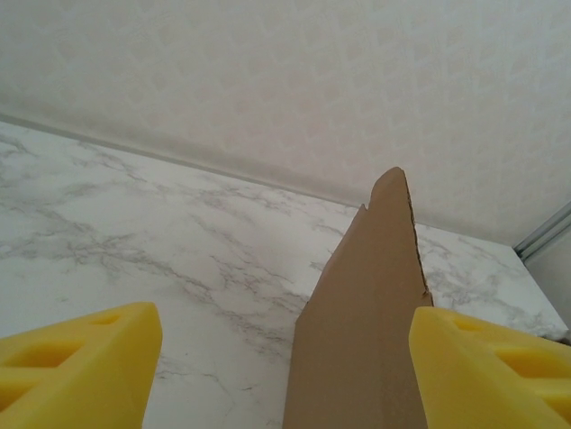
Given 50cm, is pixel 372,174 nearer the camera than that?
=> No.
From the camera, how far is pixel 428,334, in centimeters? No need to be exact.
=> Approx. 9cm.
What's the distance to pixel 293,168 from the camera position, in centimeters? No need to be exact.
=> Approx. 66cm.
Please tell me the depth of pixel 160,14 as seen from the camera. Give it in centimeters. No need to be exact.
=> Approx. 47cm.
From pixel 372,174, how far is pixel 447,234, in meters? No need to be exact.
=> Approx. 0.24m.
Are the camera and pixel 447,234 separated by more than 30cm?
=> Yes.
